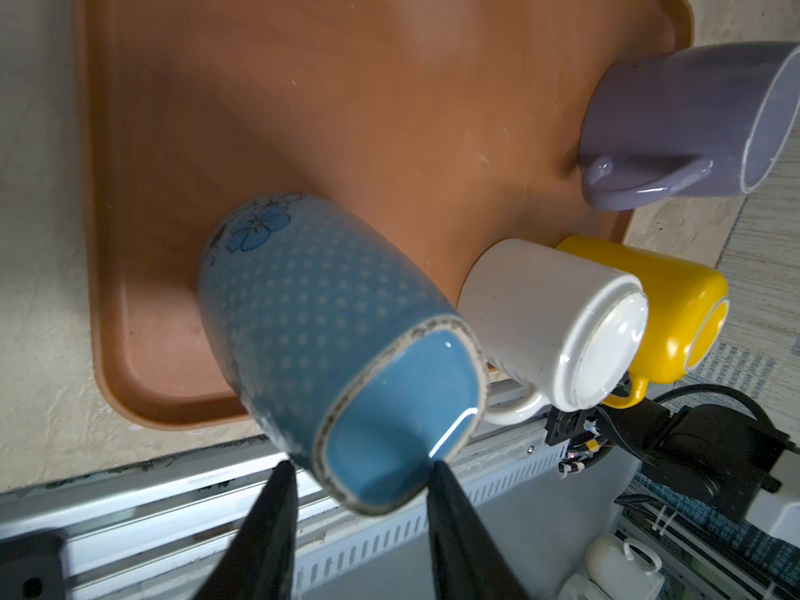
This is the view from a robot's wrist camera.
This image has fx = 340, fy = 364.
Operator: A crop window starts centred on the image; to move it farther from the purple mug at (690,117), should it slide right or left?
Robot: Left
Operator: Which side edge of the image does the purple mug at (690,117) manage to be nearer to than the white mug at (557,311), left or right?
Robot: Right
Operator: Which way should the gripper move sideways to back away from the white mug at (557,311), right or left, from the camera's view?
Robot: Left
